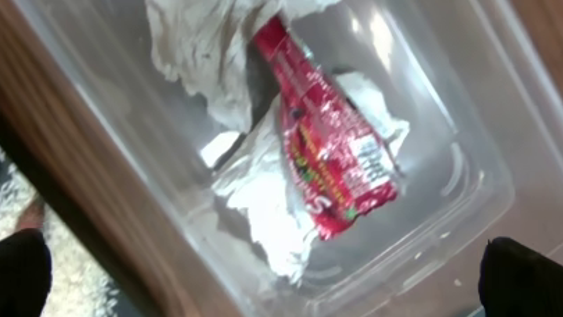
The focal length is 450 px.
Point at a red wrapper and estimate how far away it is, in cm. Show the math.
Position in the image: (328, 138)
Edges: (277, 16), (363, 214)
Size in the image = √((363 − 277)² + (214 − 16)²) = 216 px
Real size ≈ 13.1 cm
Depth = focal length × real size ÷ size in the image = 450 × 13.1 ÷ 216 = 27.3 cm
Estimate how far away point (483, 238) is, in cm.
34.2
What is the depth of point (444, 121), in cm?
32.5
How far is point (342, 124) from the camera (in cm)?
27.4
